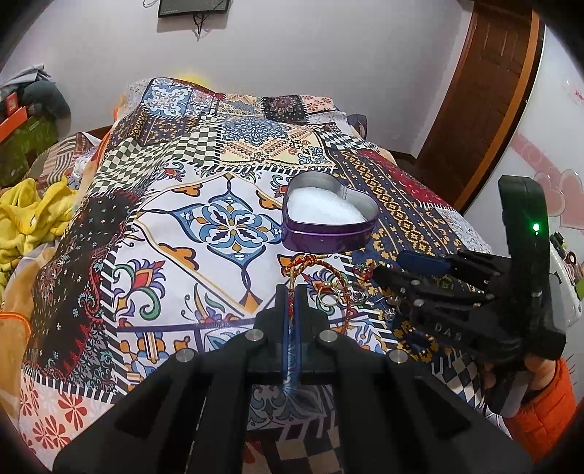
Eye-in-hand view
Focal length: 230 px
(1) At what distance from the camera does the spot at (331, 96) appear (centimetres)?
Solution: About 136.4cm.
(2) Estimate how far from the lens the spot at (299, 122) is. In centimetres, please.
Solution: Roughly 67.3cm from the viewpoint.
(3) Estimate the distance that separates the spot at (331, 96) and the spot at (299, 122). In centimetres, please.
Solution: Straight line: 96.3cm.
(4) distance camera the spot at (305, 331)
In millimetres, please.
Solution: I'd say 83mm.
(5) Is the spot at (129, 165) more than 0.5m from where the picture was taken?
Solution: no
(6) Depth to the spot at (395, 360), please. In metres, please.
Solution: Depth: 0.062m.
